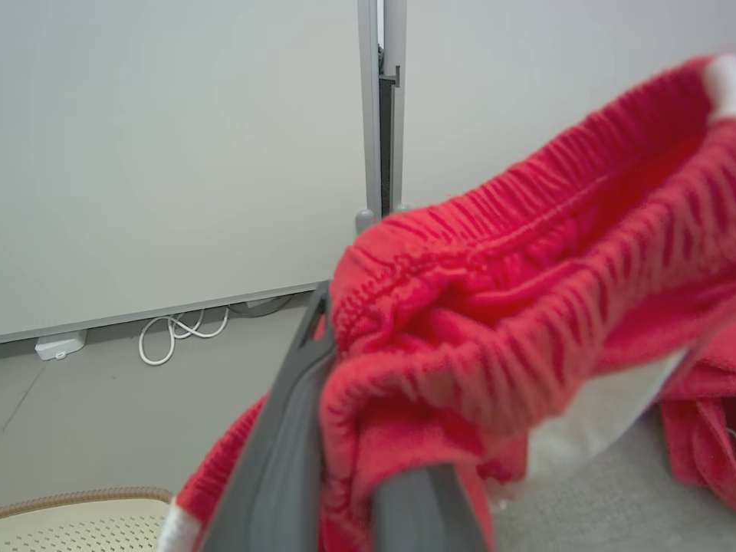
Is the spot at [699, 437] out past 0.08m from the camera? yes
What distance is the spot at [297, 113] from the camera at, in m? 0.636m
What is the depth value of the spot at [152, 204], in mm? 666mm
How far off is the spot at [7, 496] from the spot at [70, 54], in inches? 27.5in
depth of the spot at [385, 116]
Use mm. 684mm
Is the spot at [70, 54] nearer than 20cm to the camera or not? no
